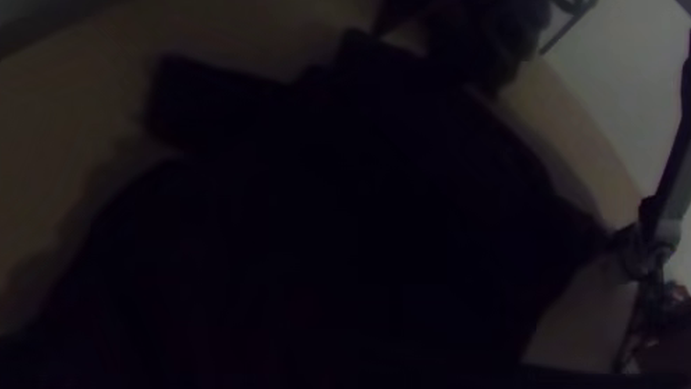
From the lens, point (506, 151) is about 56.7 centimeters away.
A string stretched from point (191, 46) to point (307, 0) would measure 19.2 centimeters.
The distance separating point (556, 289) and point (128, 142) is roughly 48.3 centimeters.
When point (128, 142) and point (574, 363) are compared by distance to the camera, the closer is point (128, 142).
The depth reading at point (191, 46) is 46.5 centimeters.
